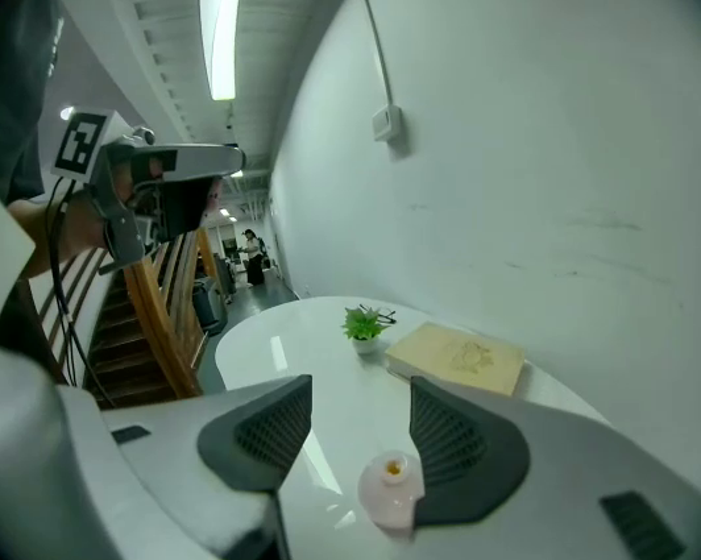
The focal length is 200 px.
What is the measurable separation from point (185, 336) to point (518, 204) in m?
2.18

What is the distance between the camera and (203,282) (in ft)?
6.84

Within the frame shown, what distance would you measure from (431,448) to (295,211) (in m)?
2.05

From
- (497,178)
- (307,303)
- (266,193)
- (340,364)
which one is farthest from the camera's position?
(266,193)

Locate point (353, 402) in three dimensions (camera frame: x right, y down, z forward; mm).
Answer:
(5, 217, 321)

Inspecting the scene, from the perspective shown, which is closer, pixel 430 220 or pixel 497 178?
pixel 497 178

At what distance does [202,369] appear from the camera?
5.134 ft

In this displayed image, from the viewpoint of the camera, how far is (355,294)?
1049mm

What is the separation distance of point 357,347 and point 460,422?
368 mm

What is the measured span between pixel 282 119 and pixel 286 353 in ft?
7.80

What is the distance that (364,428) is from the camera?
0.874ft

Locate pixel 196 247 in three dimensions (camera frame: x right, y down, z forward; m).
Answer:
(-2.100, -0.442, 2.328)

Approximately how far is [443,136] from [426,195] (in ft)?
0.50

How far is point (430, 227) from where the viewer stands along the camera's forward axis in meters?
0.49

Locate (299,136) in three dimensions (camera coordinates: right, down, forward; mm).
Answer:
(-399, -1105, 1313)

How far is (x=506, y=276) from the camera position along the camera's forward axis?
33.4 centimetres

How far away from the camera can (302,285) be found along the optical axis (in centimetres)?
246.5

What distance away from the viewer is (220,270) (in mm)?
3269

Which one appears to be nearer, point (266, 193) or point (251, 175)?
point (251, 175)

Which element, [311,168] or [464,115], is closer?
[464,115]

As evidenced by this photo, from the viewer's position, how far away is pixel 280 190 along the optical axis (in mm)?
2575

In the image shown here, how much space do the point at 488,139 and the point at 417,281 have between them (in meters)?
0.41

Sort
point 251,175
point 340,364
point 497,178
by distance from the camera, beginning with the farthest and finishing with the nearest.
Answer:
point 251,175, point 340,364, point 497,178
